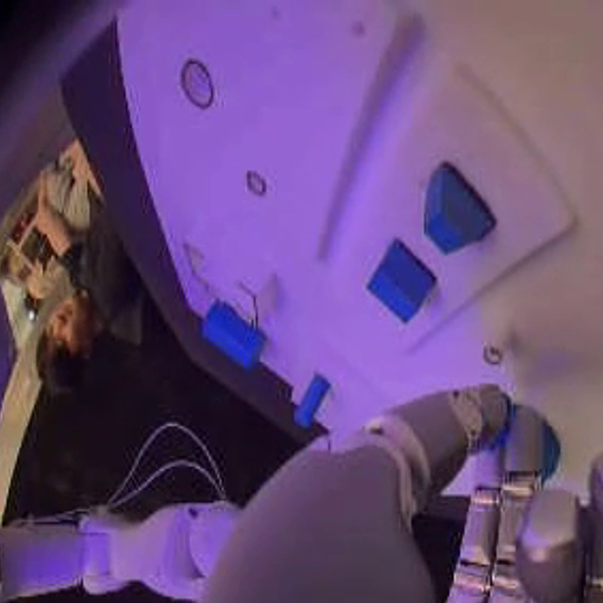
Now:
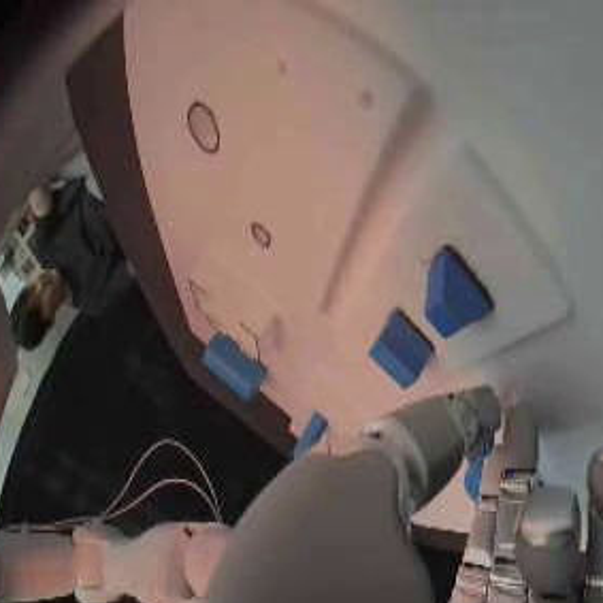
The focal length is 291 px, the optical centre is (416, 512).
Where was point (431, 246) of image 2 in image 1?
[428, 165]
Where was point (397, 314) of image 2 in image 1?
[396, 244]
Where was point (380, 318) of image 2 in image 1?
[378, 251]
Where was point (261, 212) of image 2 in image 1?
[256, 162]
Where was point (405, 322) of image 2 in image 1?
[405, 253]
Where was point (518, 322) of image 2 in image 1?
[521, 240]
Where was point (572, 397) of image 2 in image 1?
[580, 323]
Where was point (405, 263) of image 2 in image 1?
[403, 189]
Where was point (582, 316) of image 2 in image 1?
[587, 230]
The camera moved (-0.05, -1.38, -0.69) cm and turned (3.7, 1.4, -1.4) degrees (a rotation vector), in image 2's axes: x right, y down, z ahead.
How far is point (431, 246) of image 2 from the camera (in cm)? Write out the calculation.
Same point in image 1: (428, 165)
Lens distortion: too large to triangulate
Estimated depth ~ 8.1 cm
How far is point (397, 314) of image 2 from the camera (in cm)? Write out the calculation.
Same point in image 1: (396, 244)
Lens distortion: too large to triangulate
Estimated depth ~ 11.1 cm
